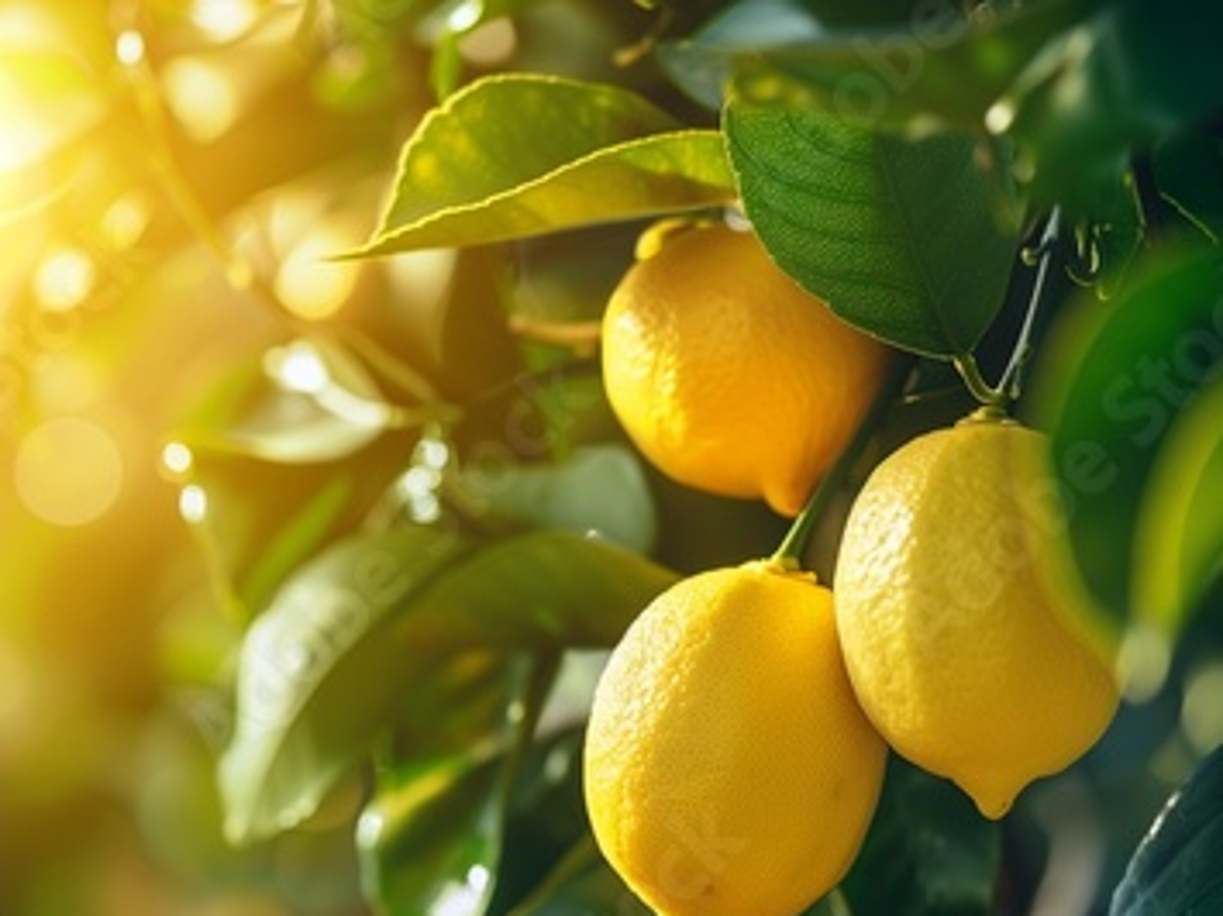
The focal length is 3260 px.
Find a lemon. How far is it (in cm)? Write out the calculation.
Location: (969, 614)
Edge pixels: (931, 432), (1004, 814)
Size in pixels = √((1004 − 931)² + (814 − 432)²) = 389 px
Physical size ≈ 7.8 cm
Depth = focal length × physical size / size in pixels = 3260 × 7.8 / 389 = 65.4 cm
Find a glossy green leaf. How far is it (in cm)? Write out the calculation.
Location: (542, 163)
Edge pixels: (394, 187), (721, 146)
Size in pixels = √((721 − 394)² + (187 − 146)²) = 330 px
Physical size ≈ 7.2 cm
Depth = focal length × physical size / size in pixels = 3260 × 7.2 / 330 = 71.1 cm
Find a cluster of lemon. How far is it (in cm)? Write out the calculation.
Location: (794, 649)
Edge pixels: (752, 235), (835, 883)
Size in pixels = √((835 − 752)² + (883 − 235)²) = 653 px
Physical size ≈ 13.6 cm
Depth = focal length × physical size / size in pixels = 3260 × 13.6 / 653 = 67.9 cm
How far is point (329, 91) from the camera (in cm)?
101.9
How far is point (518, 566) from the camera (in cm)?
81.9
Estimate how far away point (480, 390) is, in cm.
88.5
